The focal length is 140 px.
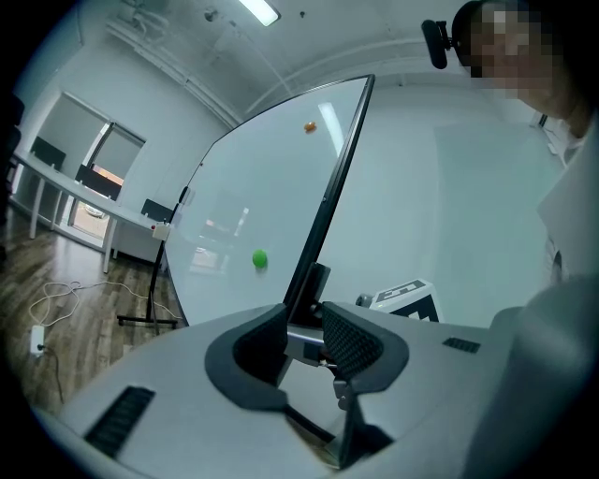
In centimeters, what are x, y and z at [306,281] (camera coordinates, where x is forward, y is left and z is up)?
(16.9, -0.6, -5.5)

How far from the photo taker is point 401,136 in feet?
2.430

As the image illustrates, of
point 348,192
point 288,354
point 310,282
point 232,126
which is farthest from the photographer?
point 232,126

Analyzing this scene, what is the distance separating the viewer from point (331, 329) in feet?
0.310

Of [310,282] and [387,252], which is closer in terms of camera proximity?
[310,282]

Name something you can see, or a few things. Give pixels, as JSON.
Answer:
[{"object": "green magnet", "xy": [258, 258]}, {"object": "board", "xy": [253, 186]}]

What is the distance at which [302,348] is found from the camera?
0.112 metres

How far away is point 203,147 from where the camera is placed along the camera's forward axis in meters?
1.899

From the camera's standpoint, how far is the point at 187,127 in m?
1.596

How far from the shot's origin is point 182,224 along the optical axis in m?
0.576

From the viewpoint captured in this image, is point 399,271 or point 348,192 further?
point 348,192

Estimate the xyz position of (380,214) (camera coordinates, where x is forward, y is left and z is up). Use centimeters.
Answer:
(70.1, -42.6, 11.9)

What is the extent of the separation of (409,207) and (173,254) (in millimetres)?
1204

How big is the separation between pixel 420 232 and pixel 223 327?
0.817 m

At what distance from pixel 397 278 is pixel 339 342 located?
2.190ft

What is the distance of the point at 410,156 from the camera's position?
2.240ft

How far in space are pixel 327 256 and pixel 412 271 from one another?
0.443m

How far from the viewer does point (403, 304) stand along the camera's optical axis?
0.305 ft
